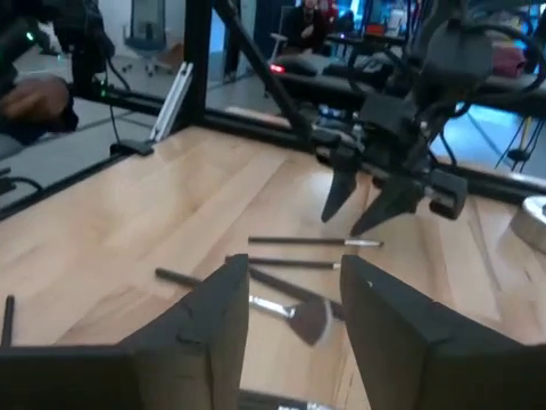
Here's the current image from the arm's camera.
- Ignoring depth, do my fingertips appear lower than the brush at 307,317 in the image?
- No.
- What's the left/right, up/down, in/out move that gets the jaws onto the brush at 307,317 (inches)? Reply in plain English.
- 1.0 in to the right, 5.1 in down and 5.9 in forward from the fingertips.
